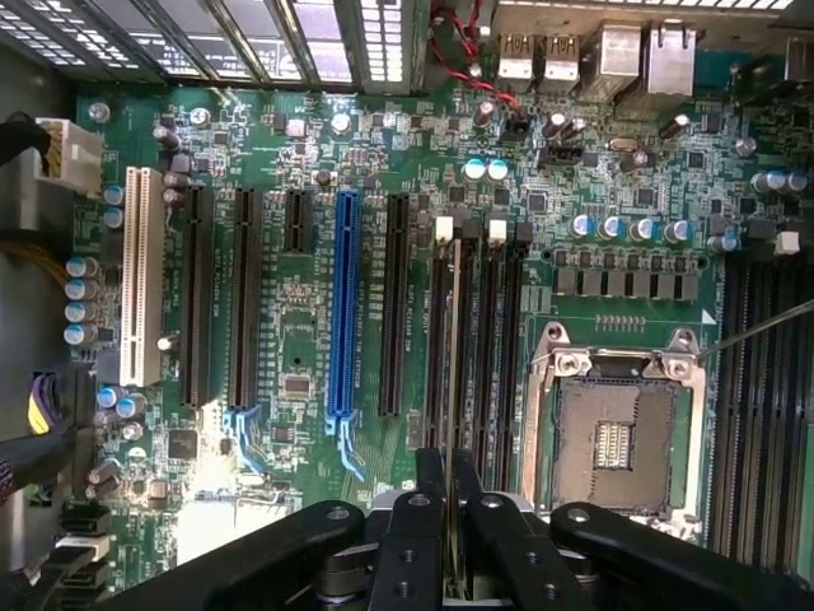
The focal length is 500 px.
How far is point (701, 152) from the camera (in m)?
0.209
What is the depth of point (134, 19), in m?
0.158
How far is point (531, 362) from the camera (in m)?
0.211
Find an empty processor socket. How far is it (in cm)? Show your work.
Pixel: (616, 432)
Endpoints: (524, 423), (702, 434)
Apparent span = sqrt((702 - 524)^2 + (434 - 423)^2) = 178 px
Physical span: about 7.7 cm
Distance from the camera = focal length * physical span / apparent span = 500 * 7.7 / 178 = 21.6 cm
